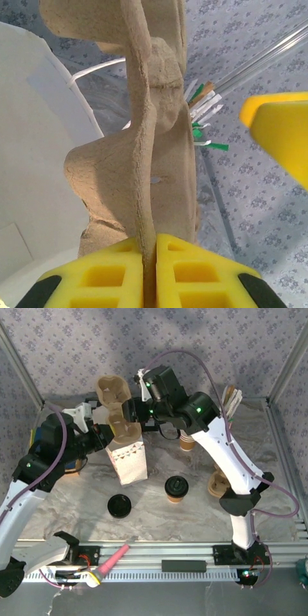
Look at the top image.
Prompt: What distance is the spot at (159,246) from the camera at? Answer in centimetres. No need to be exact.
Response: 8 centimetres or so.

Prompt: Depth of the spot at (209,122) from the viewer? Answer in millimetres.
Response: Depth: 966 millimetres.

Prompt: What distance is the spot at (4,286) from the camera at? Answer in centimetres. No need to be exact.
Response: I'd say 35 centimetres.

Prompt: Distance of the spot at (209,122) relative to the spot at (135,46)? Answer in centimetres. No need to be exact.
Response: Just about 92 centimetres.

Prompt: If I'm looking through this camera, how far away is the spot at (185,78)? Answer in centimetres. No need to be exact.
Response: About 85 centimetres from the camera.

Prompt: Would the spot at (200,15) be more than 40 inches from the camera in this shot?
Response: Nope.

